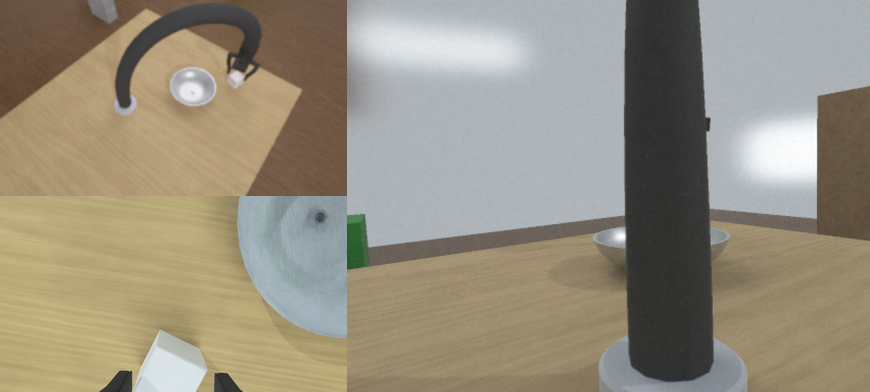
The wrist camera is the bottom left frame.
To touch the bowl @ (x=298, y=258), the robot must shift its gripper 120 mm to the right, 99 mm up and 47 mm forward.
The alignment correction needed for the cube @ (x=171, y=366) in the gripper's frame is 2 mm to the left and 8 mm up.
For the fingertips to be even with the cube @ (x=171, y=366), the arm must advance 9 mm.
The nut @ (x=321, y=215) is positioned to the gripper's right.
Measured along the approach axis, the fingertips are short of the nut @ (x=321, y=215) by 42 mm.
